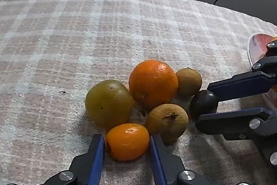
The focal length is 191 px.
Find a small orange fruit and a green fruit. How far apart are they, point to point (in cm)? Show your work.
Small orange fruit: pixel (127, 142), depth ≈ 11.1 cm
Green fruit: pixel (109, 103), depth ≈ 12.1 cm
Gap in the image plane ≈ 2.5 cm
Depth gap = 12.1 − 11.1 = 1.0 cm
Straight-line distance = √(gap in the image plane² + depth gap²) = √(2.5² + 1.0²) = 2.7 cm
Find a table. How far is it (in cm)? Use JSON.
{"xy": [7, 57], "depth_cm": 15.8}
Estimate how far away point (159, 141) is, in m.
0.111
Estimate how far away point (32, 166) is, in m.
0.106
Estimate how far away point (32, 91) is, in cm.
14.1
